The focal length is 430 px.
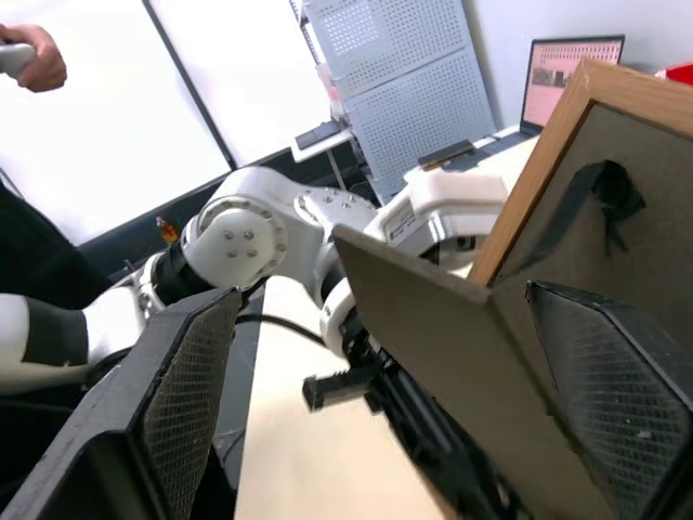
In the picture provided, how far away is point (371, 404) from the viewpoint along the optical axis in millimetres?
201

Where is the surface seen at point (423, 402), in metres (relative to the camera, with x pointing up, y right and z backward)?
(-0.058, 0.033, -0.172)

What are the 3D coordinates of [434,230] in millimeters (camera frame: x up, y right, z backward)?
(12, 36, -165)

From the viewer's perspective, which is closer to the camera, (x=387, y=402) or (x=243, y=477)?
(x=387, y=402)

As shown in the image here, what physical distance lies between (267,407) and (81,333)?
0.624ft

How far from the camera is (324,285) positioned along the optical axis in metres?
0.23

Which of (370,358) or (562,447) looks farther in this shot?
(370,358)

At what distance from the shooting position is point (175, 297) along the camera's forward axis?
10.92 inches

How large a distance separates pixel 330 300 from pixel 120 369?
150 mm

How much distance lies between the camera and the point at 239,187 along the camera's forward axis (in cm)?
24.2

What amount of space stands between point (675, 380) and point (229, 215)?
214 millimetres

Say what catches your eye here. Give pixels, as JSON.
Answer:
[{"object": "stand leg", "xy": [432, 326]}]

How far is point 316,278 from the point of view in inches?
9.44

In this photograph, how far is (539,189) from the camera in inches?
5.40

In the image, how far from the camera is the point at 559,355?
0.294 feet

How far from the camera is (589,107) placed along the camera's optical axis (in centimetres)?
12.3

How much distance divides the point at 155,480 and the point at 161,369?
0.02m

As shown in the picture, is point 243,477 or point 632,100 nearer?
point 632,100
